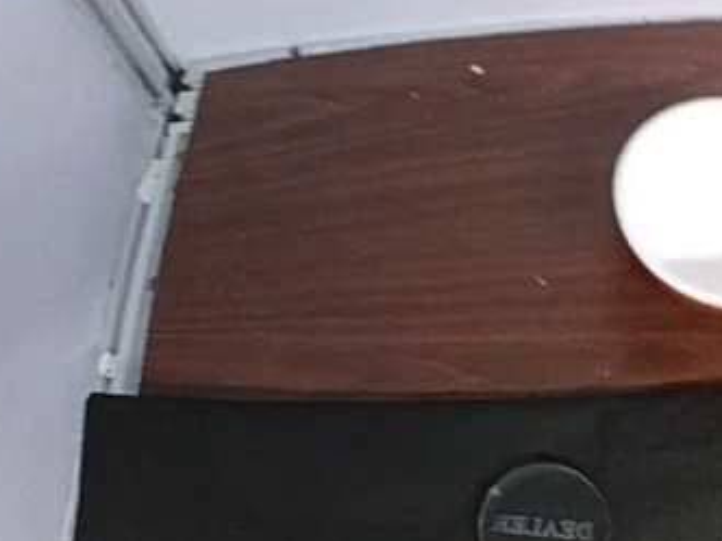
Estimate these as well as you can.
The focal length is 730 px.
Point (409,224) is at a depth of 416 mm.
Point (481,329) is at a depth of 374 mm.
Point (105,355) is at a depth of 469 mm.
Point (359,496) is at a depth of 345 mm.
